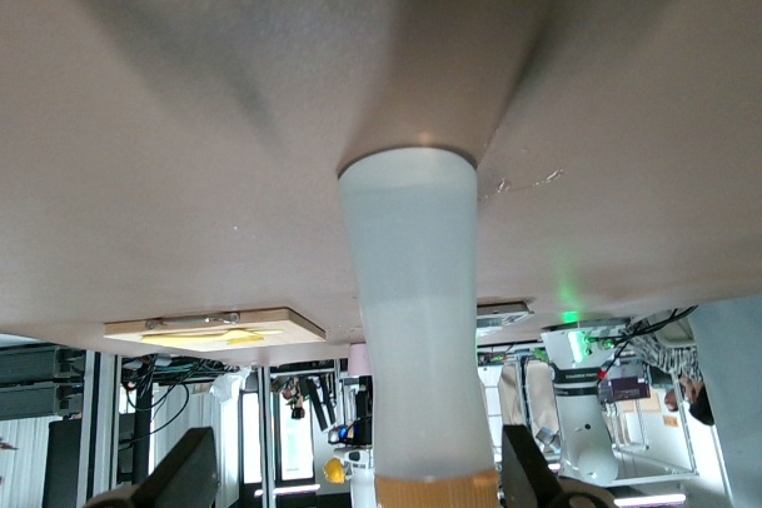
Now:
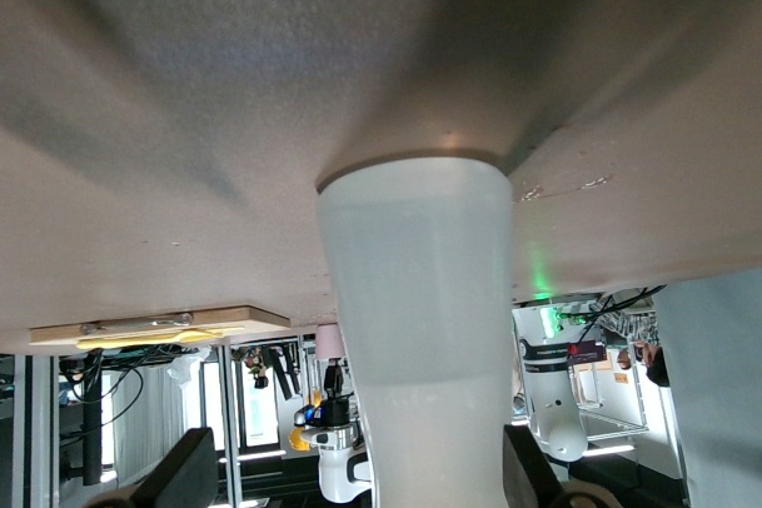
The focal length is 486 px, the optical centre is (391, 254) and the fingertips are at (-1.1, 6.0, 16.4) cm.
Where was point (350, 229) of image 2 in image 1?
[361, 214]
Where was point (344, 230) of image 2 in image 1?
[356, 215]
